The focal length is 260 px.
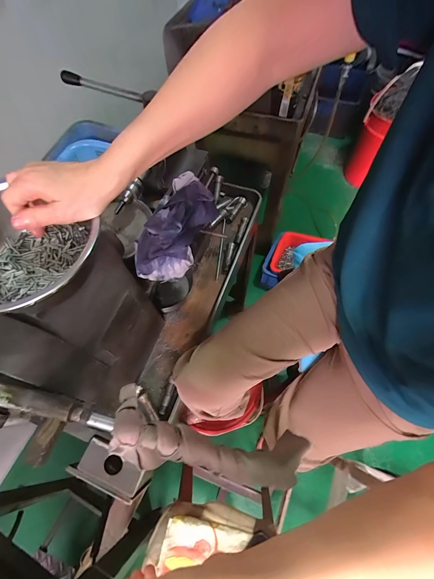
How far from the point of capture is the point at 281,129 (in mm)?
1002

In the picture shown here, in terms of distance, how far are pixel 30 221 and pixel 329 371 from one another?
1.616 feet

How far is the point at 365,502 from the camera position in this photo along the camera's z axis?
0.237 metres

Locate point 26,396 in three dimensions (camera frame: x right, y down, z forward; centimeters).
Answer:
(-21.6, 12.4, 27.5)

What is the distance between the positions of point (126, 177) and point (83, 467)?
0.465 m

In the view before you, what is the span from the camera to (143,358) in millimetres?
541

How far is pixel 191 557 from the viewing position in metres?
0.376

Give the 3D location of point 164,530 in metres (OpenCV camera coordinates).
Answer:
(-0.090, 0.414, 0.399)

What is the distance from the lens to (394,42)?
245 millimetres

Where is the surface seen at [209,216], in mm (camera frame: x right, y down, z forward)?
(-15, -116, 461)

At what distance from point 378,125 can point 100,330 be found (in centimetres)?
170.9

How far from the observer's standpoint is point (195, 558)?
37.6 centimetres

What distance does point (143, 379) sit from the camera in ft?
1.721

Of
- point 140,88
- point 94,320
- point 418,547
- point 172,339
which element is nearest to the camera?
point 418,547

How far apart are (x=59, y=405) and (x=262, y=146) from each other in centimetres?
104.1

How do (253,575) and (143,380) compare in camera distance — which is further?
(143,380)

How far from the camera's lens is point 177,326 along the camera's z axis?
1.926ft

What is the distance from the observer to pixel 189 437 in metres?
0.275

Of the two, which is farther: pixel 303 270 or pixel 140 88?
pixel 140 88

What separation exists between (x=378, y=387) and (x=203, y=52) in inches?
17.81

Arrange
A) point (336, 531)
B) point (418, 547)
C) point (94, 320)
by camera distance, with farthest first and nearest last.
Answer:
point (94, 320) > point (336, 531) > point (418, 547)

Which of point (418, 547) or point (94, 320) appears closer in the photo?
point (418, 547)

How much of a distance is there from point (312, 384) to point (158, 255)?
1.217 ft
